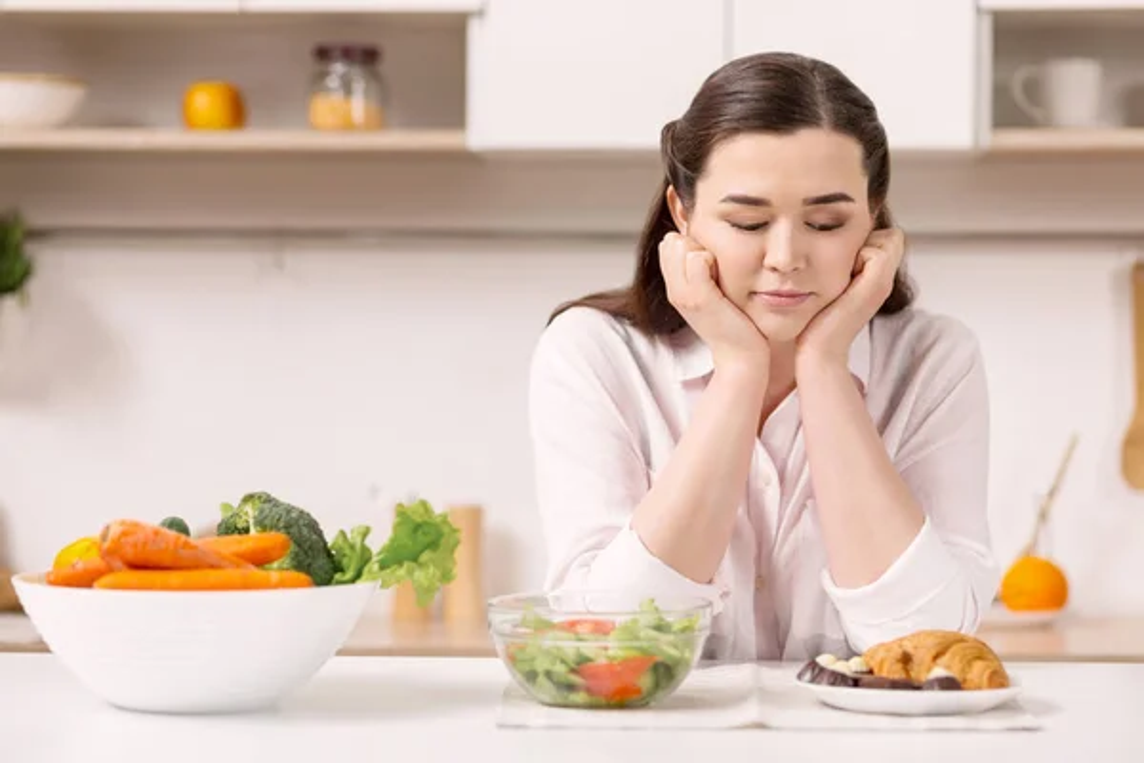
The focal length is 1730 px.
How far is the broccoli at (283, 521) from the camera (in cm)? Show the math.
Edge pixels: (220, 507), (337, 566)
Real size ≈ 9.2 cm
Size in the image = sqrt((337 - 220)^2 + (566 - 507)^2) = 131 px
Depth = focal length * real size / size in the image = 1730 * 9.2 / 131 = 121.5 cm
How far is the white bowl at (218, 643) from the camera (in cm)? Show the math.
Edge pixels: (13, 584), (375, 593)
Real size ≈ 23.8 cm
Size in the image = sqrt((375 - 13)^2 + (593 - 584)^2) = 362 px
Depth = focal length * real size / size in the image = 1730 * 23.8 / 362 = 113.7 cm
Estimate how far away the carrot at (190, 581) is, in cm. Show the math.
Edge pixels: (95, 581), (312, 581)
Real size ≈ 14.3 cm
Size in the image = 312 - 95 = 217 px
Depth = focal length * real size / size in the image = 1730 * 14.3 / 217 = 114.0 cm
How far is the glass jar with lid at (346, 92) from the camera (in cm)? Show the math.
Edge pixels: (346, 43), (346, 130)
Real size ≈ 13.4 cm
Size in the image = 130 - 43 = 87 px
Depth = focal length * real size / size in the image = 1730 * 13.4 / 87 = 266.5 cm
